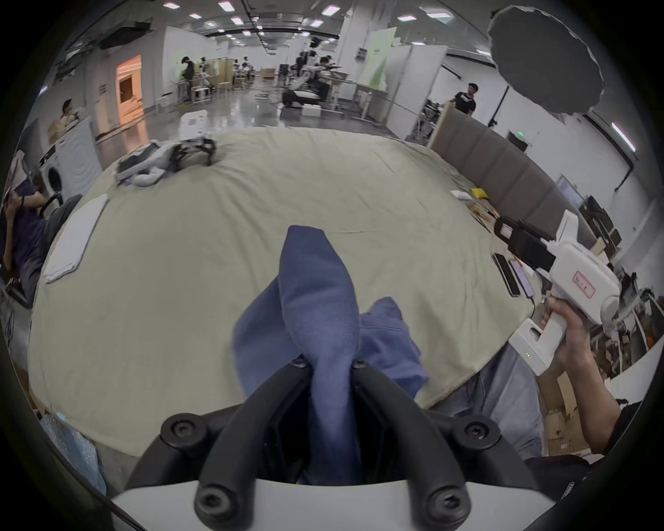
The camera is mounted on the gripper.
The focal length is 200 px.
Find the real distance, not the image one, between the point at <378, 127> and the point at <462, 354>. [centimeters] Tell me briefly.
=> distance from the point at <378, 127> to the point at <462, 354> is roughly 378.6 centimeters
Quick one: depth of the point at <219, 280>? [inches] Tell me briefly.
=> The camera is separated from the point at <219, 280> by 11.4 inches.
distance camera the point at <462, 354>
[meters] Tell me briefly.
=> The estimated depth of the point at <462, 354> from the camera is 0.302 meters.
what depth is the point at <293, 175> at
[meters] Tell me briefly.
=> The camera is separated from the point at <293, 175> by 0.511 meters.
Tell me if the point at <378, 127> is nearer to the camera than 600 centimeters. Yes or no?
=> Yes
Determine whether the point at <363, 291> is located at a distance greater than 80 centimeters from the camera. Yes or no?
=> No
